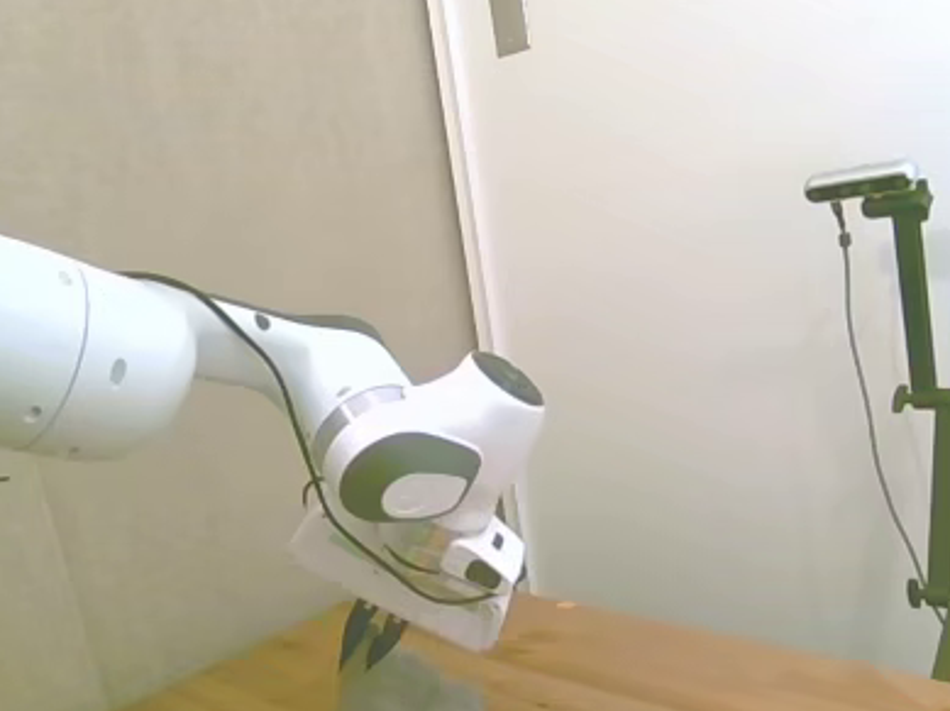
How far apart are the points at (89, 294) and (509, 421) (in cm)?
31.5
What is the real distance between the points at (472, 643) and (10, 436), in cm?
45.3
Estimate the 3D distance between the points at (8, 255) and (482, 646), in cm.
50.8
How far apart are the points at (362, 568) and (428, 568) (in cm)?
6.3
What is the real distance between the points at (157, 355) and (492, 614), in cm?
39.8
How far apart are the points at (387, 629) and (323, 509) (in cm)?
13.2
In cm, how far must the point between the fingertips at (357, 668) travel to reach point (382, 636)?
5.9
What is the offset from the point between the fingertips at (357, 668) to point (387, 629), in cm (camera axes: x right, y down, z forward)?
3.5, -4.4, -4.0
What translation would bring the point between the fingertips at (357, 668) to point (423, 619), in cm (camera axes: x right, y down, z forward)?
7.1, -5.6, -5.9
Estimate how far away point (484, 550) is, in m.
0.801
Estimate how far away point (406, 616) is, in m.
0.859
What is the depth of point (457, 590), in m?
0.833
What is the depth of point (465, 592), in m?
0.834
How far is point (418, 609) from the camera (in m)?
0.845
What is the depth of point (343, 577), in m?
0.840
